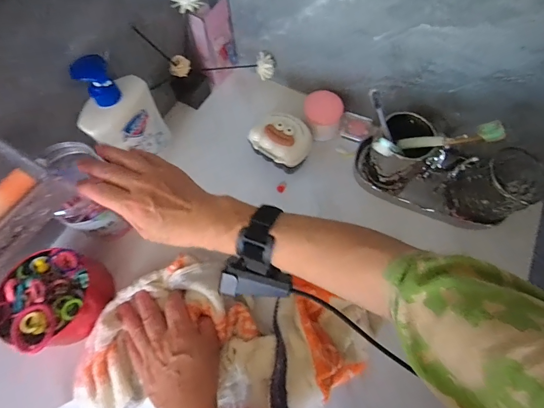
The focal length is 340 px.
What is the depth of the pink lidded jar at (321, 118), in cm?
52.2
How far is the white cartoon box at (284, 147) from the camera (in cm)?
50.1
